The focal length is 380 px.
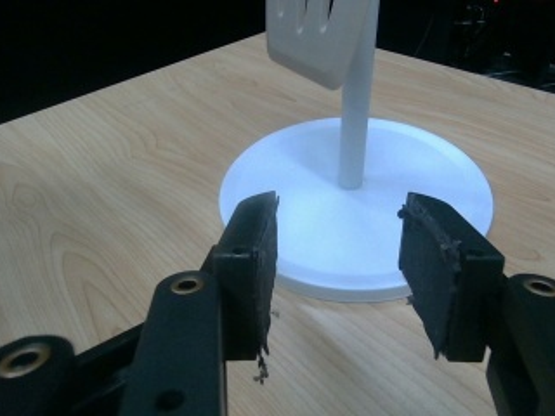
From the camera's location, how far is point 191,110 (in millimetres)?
450

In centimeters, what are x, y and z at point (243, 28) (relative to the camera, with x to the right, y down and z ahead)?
(-6.6, -35.7, 75.3)

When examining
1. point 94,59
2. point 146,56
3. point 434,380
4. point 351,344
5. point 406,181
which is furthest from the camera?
point 146,56

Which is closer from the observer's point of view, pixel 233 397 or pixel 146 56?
pixel 233 397

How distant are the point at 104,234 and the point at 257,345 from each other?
257 millimetres

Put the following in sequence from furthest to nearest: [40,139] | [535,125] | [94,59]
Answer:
[94,59] > [40,139] > [535,125]

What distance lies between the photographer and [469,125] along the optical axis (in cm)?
36.6

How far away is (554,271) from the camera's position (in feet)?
0.747

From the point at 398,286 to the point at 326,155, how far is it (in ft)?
0.487

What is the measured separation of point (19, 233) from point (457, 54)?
183.0 cm

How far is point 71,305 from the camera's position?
9.90 inches

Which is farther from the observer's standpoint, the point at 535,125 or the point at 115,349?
the point at 535,125

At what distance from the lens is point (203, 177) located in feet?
1.127

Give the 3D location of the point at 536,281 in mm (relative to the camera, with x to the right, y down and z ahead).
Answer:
(48, 14, 66)

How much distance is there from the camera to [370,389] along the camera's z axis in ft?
0.620

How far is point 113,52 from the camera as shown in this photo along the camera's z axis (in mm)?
629

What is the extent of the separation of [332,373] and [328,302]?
0.045m

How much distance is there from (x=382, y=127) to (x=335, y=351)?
0.749 ft

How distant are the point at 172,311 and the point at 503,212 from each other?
0.280 metres

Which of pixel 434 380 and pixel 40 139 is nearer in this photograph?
pixel 434 380

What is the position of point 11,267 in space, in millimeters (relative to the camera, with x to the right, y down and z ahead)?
(-192, 43, 284)

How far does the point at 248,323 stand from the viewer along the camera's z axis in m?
0.077

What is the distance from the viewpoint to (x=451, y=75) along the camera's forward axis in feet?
1.498
